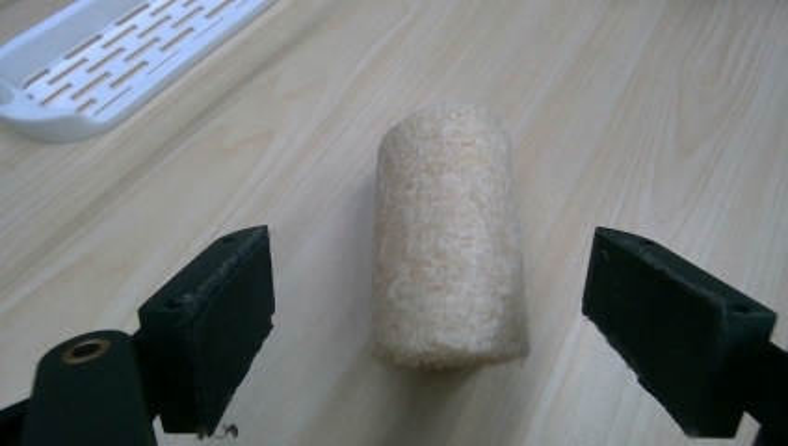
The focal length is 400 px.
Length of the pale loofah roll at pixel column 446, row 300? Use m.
0.081 meters
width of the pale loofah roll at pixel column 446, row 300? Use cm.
4.4 centimeters
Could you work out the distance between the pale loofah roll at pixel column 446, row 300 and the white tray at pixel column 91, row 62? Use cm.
22.4 centimeters
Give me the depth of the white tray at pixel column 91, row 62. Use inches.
8.2 inches
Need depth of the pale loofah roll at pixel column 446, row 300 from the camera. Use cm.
10.5 centimeters
